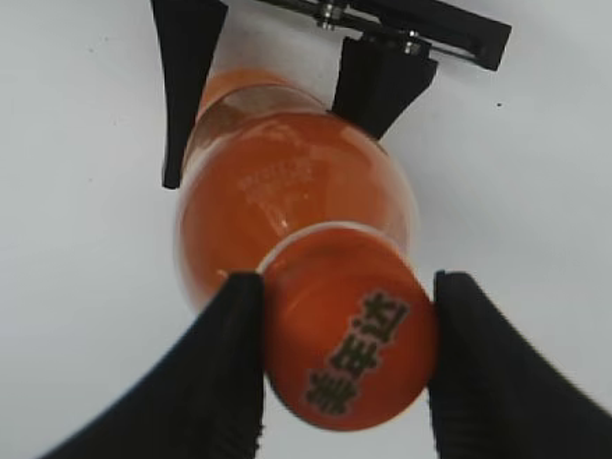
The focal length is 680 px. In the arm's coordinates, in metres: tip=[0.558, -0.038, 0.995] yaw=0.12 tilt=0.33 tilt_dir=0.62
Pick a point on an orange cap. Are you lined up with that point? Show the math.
Orange cap: at (356, 359)
Where the gripper would land: (351, 330)
Gap right in the image ≈ -0.005 m
Gap up in the image ≈ 0.004 m
Image right, in the arm's axes = (cos(yaw), sin(yaw)) = (cos(0.12), sin(0.12)) = (0.993, 0.120)
Image up, in the arm's axes = (-sin(yaw), cos(yaw)) = (-0.120, 0.993)
Move = gap right × image right + gap up × image up = -0.005 × (0.993, 0.120) + 0.004 × (-0.120, 0.993) = (-0.005, 0.003) m
New position = tip + move = (0.558, -0.038) + (-0.005, 0.003) = (0.553, -0.035) m
Length of the move = √((-0.005)² + 0.003²) = 0.006 m
Lined up (within 0.02 m)? 0.006 < 0.02, so yes
